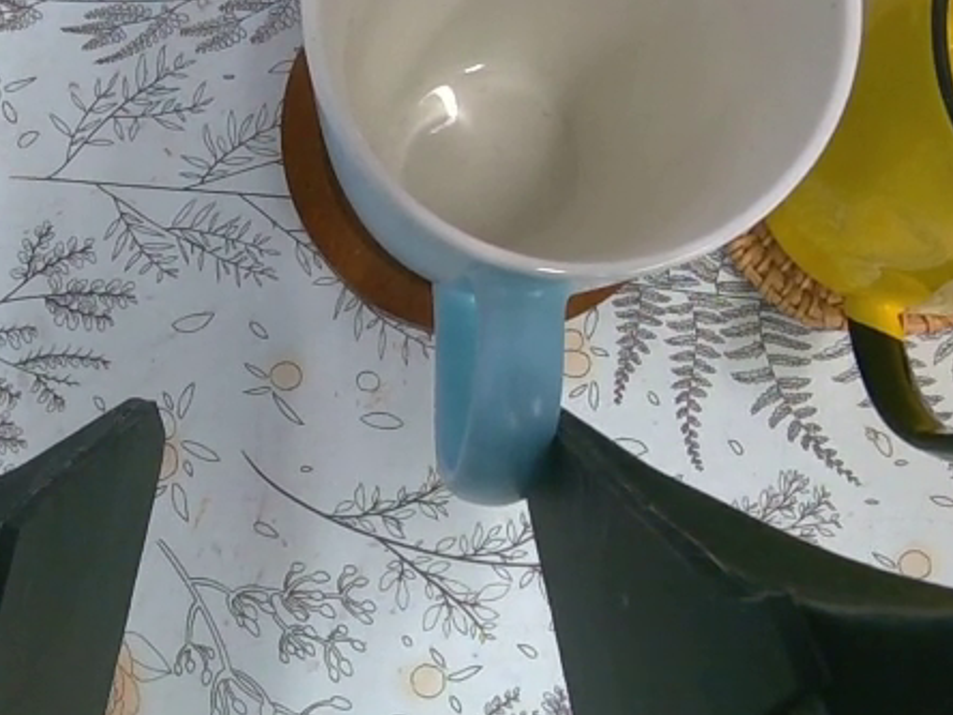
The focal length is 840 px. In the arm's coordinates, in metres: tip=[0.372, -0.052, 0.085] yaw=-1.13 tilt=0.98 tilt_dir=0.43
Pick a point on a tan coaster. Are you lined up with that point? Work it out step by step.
Tan coaster: at (346, 245)
Where the gripper would land if lowered vertically: (339, 413)
Gap right in the image ≈ 0.002 m
Gap up in the image ≈ 0.043 m
Image right, in the arm's axes = (cos(yaw), sin(yaw)) = (cos(-1.13), sin(-1.13)) = (0.427, -0.904)
Image up, in the arm's axes = (-sin(yaw), cos(yaw)) = (0.904, 0.427)
Move = gap right * image right + gap up * image up = 0.002 * (0.427, -0.904) + 0.043 * (0.904, 0.427) = (0.040, 0.017) m
New position = tip + move = (0.372, -0.052) + (0.040, 0.017) = (0.412, -0.035) m
Length of the move = sqrt(0.040^2 + 0.017^2) = 0.043 m
Lined up (within 0.02 m)? 0.043 >= 0.02, so no
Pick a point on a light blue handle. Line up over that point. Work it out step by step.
Light blue handle: at (499, 325)
Where the gripper would land if lowered vertically: (339, 413)
Gap right in the image ≈ 0.025 m
Gap up in the image ≈ 0.015 m
Image right, in the arm's axes = (cos(yaw), sin(yaw)) = (cos(-1.13), sin(-1.13)) = (0.427, -0.904)
Image up, in the arm's axes = (-sin(yaw), cos(yaw)) = (0.904, 0.427)
Move = gap right * image right + gap up * image up = 0.025 * (0.427, -0.904) + 0.015 * (0.904, 0.427) = (0.024, -0.016) m
New position = tip + move = (0.372, -0.052) + (0.024, -0.016) = (0.396, -0.068) m
Length of the move = sqrt(0.024^2 + (-0.016)^2) = 0.029 m
Lined up to begin with (within 0.02 m)? 0.029 >= 0.02, so no
